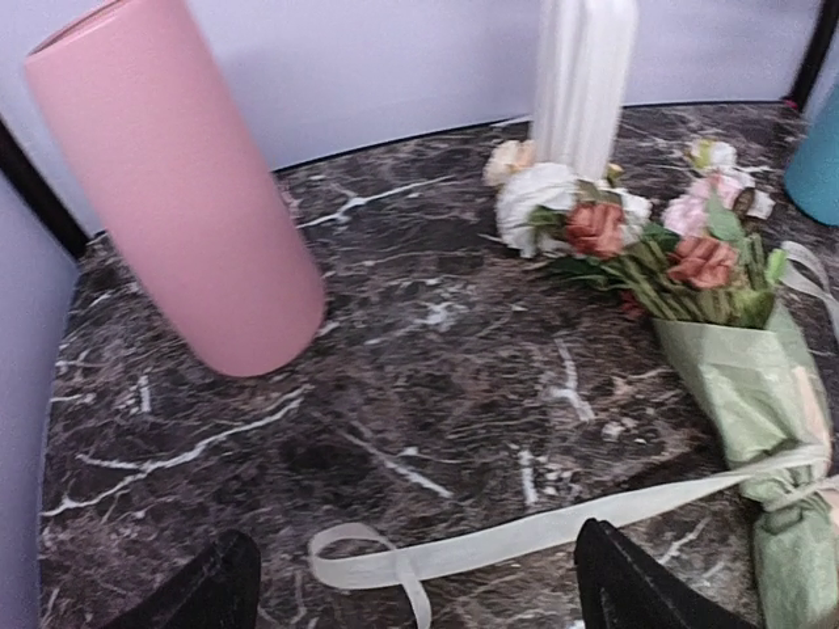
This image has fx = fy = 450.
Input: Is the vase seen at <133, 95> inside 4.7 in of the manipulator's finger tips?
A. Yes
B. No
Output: B
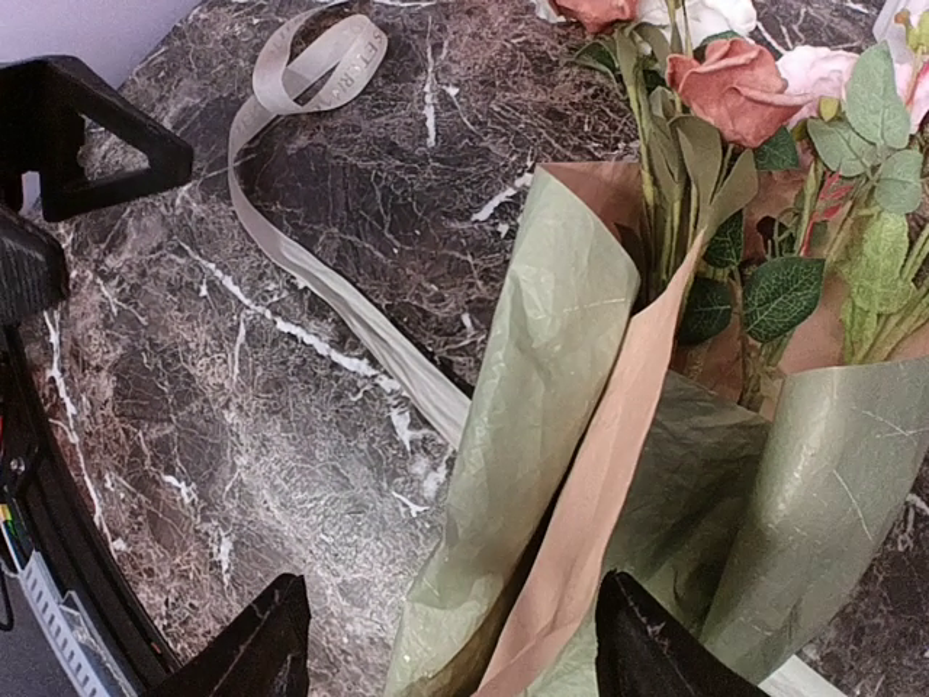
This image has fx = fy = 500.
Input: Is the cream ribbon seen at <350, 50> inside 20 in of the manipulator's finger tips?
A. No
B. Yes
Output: B
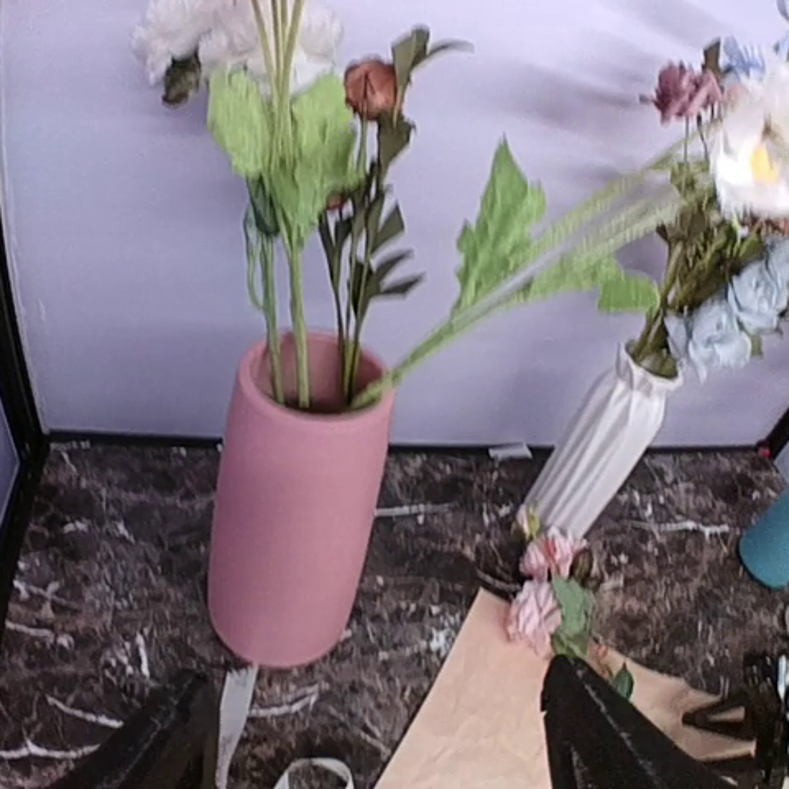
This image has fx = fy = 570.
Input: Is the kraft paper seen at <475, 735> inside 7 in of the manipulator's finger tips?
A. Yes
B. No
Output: B
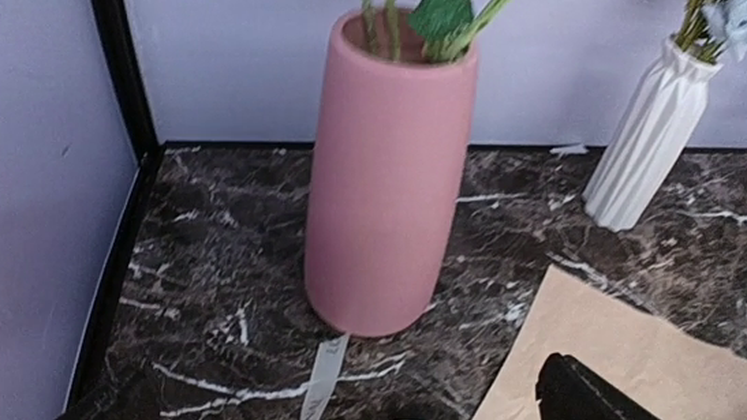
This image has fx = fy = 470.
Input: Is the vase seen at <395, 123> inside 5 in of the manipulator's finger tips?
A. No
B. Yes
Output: A
